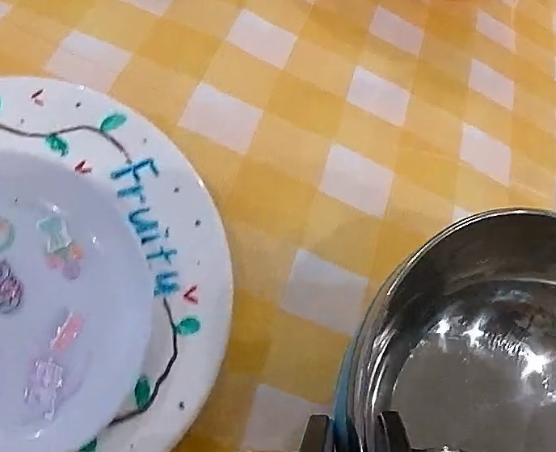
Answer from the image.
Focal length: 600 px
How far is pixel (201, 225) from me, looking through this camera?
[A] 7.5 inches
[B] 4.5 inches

[A]

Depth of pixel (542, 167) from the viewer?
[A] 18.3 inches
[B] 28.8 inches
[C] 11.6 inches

[C]

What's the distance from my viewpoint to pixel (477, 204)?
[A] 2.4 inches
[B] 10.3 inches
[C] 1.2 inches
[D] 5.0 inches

[B]

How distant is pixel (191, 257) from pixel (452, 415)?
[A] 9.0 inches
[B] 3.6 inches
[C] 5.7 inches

[B]

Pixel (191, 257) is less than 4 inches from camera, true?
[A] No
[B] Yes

[A]

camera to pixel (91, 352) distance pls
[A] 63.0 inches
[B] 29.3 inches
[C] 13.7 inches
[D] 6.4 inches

[D]

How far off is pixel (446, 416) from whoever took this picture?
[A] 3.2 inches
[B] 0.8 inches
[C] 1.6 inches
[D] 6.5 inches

[D]

